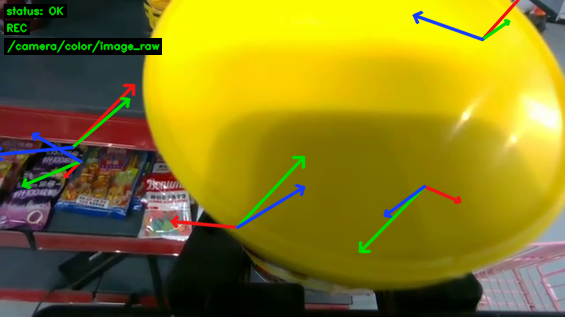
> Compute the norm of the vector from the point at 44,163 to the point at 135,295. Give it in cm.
Best guess: 51.1cm.
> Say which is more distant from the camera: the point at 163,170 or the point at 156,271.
I'd go with the point at 156,271.
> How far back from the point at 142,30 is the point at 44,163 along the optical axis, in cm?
About 28.0cm further away.
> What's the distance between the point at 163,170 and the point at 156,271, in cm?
My estimate is 45.4cm.
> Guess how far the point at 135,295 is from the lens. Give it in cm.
I'd estimate 96.6cm.
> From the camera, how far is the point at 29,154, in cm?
It's roughly 75.7cm from the lens.
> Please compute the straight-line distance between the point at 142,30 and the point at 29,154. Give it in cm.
The distance is about 55.2cm.
